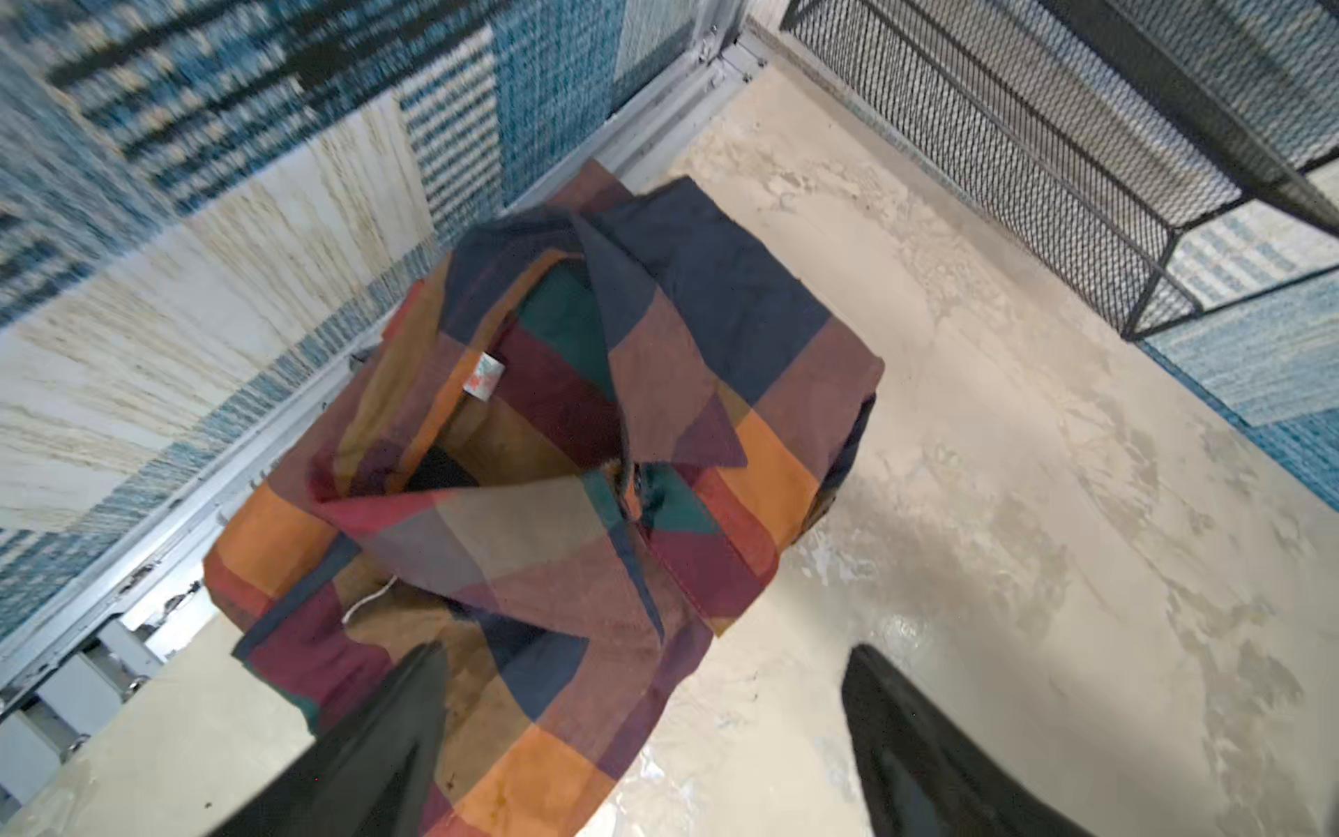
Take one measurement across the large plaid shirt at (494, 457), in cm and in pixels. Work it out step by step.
Real size ≈ 18.0 cm
Edge pixels: (370, 360), (719, 632)
Size in the image = √((719 − 370)² + (632 − 360)²) = 442 px
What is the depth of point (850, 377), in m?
0.237
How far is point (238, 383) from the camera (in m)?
0.279
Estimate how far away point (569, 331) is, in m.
0.237
